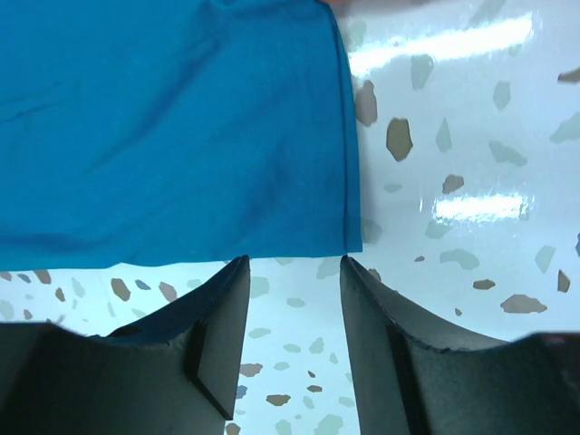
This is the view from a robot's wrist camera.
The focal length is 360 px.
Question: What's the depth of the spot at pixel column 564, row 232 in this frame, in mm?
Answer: The depth is 169 mm.

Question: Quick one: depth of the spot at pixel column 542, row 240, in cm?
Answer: Roughly 17.3 cm from the viewpoint.

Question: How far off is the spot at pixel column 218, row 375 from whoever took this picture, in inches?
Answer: 3.7 in from the camera.

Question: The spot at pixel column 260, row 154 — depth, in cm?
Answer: Its depth is about 19.1 cm.

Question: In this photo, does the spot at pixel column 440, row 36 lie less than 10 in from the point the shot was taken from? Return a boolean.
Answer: true

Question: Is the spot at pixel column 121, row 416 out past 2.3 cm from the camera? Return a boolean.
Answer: true

